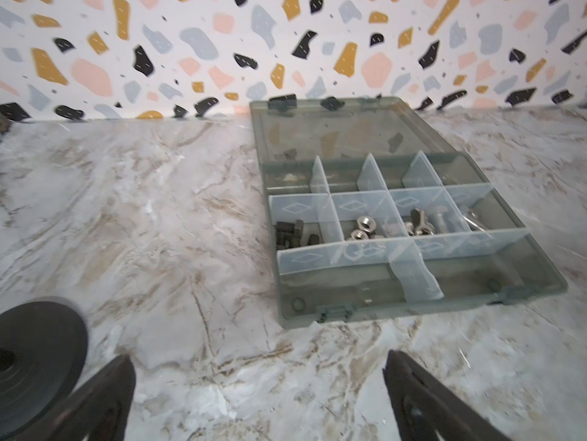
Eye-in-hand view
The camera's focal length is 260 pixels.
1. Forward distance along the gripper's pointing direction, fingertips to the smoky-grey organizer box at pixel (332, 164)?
Roughly 0.290 meters.
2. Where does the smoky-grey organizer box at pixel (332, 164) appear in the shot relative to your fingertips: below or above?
Above.
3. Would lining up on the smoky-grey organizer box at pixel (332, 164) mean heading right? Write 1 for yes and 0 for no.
1
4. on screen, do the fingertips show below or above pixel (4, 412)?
Above.
